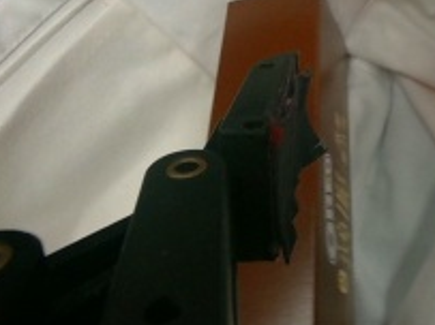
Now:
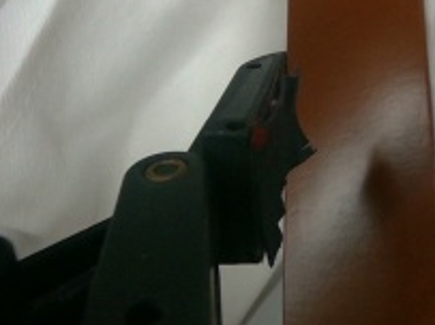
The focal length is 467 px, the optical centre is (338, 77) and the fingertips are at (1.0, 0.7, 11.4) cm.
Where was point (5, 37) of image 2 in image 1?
out of view
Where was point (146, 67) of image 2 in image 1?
[95, 167]
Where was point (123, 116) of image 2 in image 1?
[71, 210]
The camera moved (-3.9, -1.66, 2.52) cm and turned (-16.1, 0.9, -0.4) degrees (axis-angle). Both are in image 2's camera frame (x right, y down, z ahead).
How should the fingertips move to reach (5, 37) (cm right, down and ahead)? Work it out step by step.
Same point in image 1: out of view, so can't triangulate
Depth by eye ~ 16.7 cm
Right of the camera ~ -12.1 cm
Down from the camera ~ -1.5 cm
Offset = (right, down, depth) - fingertips = (-12.1, -1.5, 16.7) - (1.0, 0.7, 11.4) = (-13.1, -2.2, 5.3) cm
Between the fingers? no
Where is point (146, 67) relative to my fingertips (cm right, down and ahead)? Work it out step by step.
Same point in image 1: (95, 167)
Lens distortion: small
Corrected for the turn = (95, 167) rotated by (16.1, -0.9, 0.4) degrees = (89, 33)
Parallax in x = 89 - 146 = -57 px
Pixels from centre = 89 - 338 = -249 px
Depth = (focal length * move right - pixels from centre * move ahead) / parallax = (467 * (-3.9) - (-249) * 2.52) / (-57) = (-1821.3 - (-627.48)) / (-57) = -1193.82 / (-57) = 20.9 cm
Right of the camera = (x - centre x) * depth / focal length = (146 - 338) * 20.9 / 467 = -8.6 cm
Down from the camera = (y - centre y) * depth / focal length = (67 - 77) * 20.9 / 467 = -0.4 cm
Offset = (right, down, depth) - fingertips = (-8.6, -0.4, 20.9) - (1.0, 0.7, 11.4) = (-9.6, -1.1, 9.5) cm
Between the fingers? no
